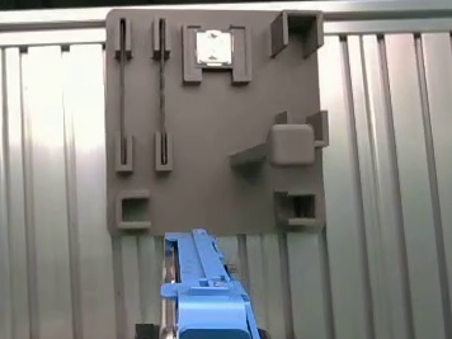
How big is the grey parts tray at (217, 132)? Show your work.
Real span ≈ 21.4 cm
Edges: (216, 10), (216, 232)
Span in the image = 232 − 10 = 222 px
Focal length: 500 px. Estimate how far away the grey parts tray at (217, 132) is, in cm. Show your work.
Distance from the camera = focal length × real span ÷ span in the image = 500 × 21.4 ÷ 222 = 48.2 cm
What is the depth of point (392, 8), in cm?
51.1
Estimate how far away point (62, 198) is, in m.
0.468
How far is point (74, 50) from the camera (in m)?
0.483
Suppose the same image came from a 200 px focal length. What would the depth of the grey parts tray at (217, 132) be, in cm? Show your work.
Distance from the camera = focal length × real span ÷ span in the image = 200 × 21.4 ÷ 222 = 19.3 cm
